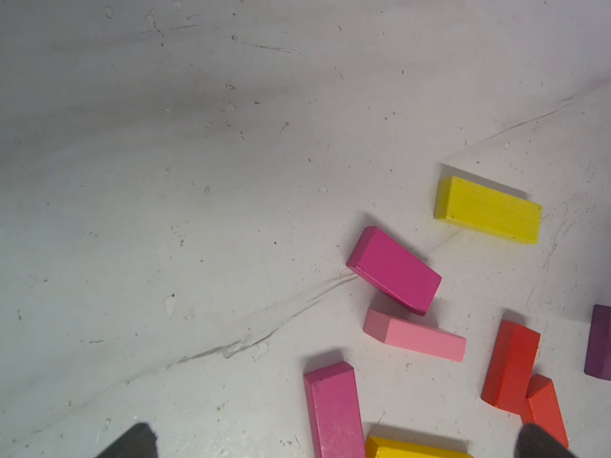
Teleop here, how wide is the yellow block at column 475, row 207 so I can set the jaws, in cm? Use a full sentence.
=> The span of the yellow block at column 475, row 207 from edge to edge is 3.0 centimeters.
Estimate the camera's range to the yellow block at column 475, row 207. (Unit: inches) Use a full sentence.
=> The yellow block at column 475, row 207 is at a depth of 10.0 inches.
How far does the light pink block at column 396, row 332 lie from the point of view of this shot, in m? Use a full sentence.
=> From where the picture was taken, the light pink block at column 396, row 332 is about 0.214 meters away.
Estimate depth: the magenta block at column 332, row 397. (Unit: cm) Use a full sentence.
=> The distance between the lens and the magenta block at column 332, row 397 is 21.3 centimeters.
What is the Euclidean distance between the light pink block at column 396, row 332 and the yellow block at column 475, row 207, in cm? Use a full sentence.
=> From the light pink block at column 396, row 332 to the yellow block at column 475, row 207 it is 10.4 centimeters.
